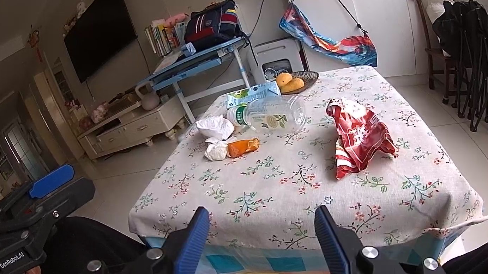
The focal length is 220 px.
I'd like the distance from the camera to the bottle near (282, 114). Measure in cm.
The depth is 35.2 centimetres.
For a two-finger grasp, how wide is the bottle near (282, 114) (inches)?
I'd say 2.4 inches.
